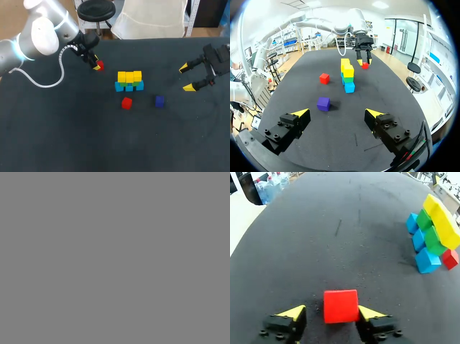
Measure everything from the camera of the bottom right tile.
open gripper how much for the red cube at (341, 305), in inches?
Roughly 1.2 inches.
